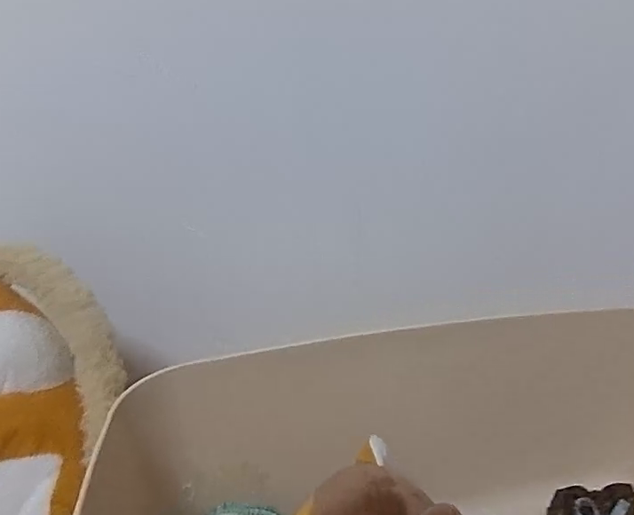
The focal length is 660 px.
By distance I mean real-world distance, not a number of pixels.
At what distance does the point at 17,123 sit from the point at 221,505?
264mm

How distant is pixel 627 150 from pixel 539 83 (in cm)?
7.9

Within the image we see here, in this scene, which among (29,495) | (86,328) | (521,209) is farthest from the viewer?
(521,209)

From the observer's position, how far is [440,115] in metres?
0.400

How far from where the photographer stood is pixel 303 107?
15.52 inches

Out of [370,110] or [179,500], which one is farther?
[370,110]

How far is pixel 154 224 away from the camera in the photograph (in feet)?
1.352

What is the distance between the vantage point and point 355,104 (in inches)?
15.55

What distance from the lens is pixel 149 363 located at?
0.443 metres

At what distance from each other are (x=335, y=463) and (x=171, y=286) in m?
0.171

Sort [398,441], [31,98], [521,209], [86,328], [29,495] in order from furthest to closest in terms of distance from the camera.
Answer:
[521,209]
[31,98]
[398,441]
[86,328]
[29,495]

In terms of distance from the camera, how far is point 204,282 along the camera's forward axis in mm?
427

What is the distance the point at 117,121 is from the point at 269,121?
92mm

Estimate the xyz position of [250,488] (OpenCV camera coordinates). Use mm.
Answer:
(-33, 114, 314)

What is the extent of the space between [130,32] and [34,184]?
11.3 centimetres

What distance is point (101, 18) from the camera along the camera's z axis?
0.367 meters

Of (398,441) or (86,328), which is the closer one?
(86,328)

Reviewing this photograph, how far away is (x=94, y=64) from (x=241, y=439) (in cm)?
23.8

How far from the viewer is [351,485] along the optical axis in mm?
242

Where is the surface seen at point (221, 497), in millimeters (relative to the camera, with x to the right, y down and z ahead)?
(-48, 118, 311)

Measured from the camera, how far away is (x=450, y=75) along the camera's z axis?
392 millimetres

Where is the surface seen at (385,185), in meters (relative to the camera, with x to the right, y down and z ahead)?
(0.042, -0.046, 0.413)

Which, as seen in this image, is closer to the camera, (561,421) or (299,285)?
(561,421)
